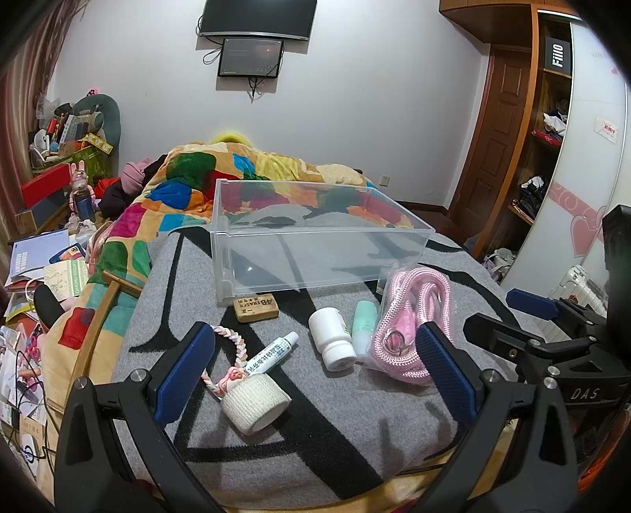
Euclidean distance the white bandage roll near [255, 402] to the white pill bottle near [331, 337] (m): 0.082
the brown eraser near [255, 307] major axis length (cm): 4.0
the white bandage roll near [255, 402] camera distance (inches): 4.4
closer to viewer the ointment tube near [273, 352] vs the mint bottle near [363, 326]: ointment tube
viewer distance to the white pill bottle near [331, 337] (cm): 17.9
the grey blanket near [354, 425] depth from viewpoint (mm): 138
